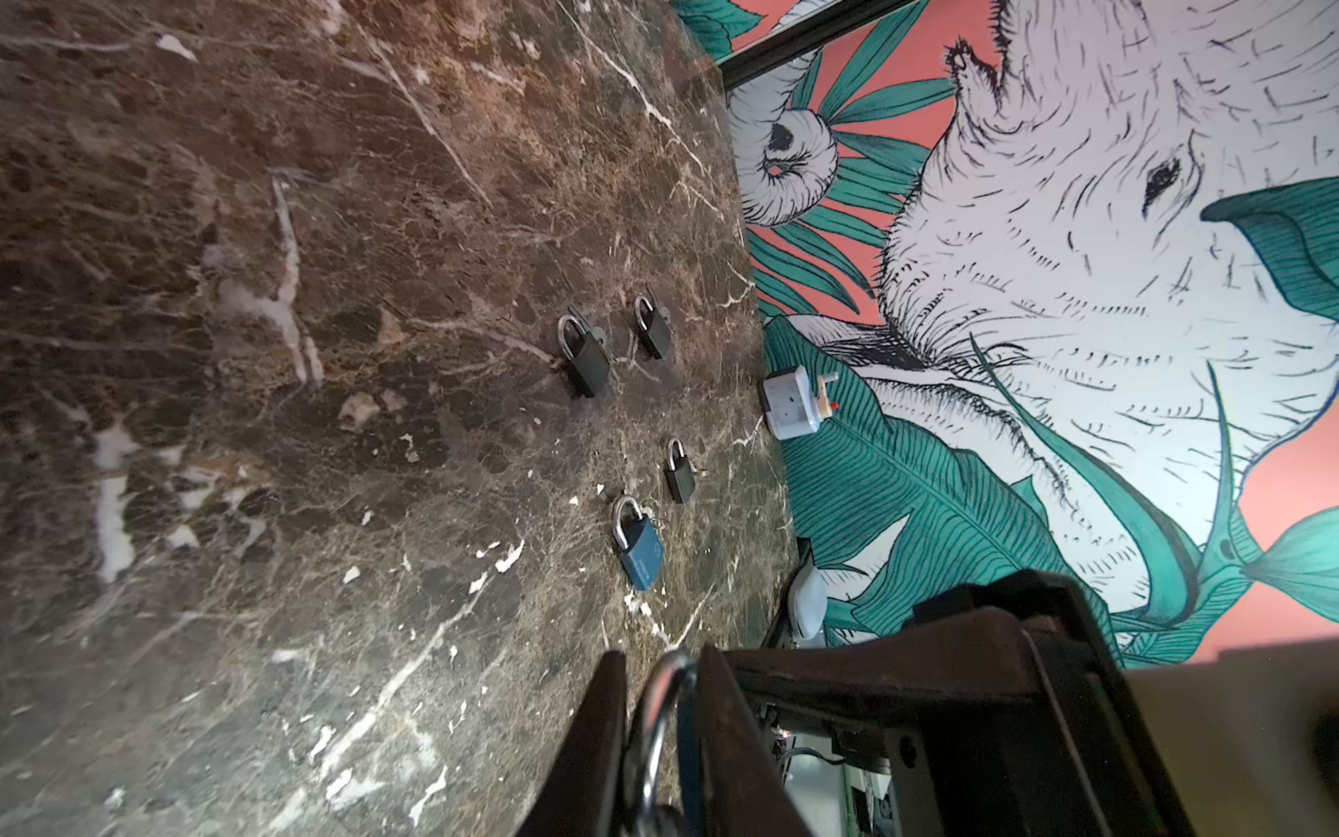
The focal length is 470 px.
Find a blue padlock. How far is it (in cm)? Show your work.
Position in the image: (639, 542)
Endpoints: (618, 499), (653, 581)
Apparent size = √((653 − 618)² + (581 − 499)²) = 89 px
Real size ≈ 6.1 cm
Depth = focal length × real size / apparent size = 470 × 6.1 / 89 = 32.2 cm
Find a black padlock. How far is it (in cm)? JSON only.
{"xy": [681, 475], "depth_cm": 40.3}
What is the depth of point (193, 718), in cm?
13.7
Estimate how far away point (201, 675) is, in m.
0.140
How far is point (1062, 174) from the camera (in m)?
0.588
